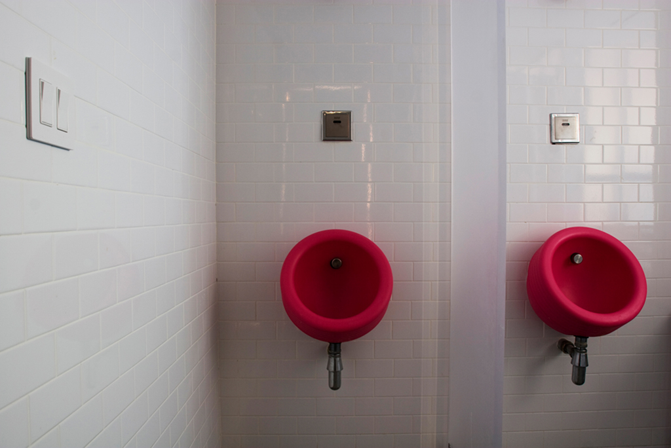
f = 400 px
Query: Along whichever side is longest, how long is the chrome drain pipe located at 576,357 in m? Just the number.
Result: 0.15
Query: Along whichever side is longest, how long is the light switch plate located at 49,105 in m? Just the number.
Result: 0.14
Query: Along whichever side is longest, how long is the pink urinal located at 336,289 in m? Just the number.
Result: 0.48
Query: What's the actual width across the pink urinal located at 336,289 in m? Just the number.
Result: 0.33
Query: Is the breadth of the red-pink urinal bowl located at 586,282 smaller than 0.27 m? Reply YES or NO.
Result: NO
Query: In the real world, how wide is the chrome drain pipe located at 576,357 in m? Just the number.
Result: 0.05
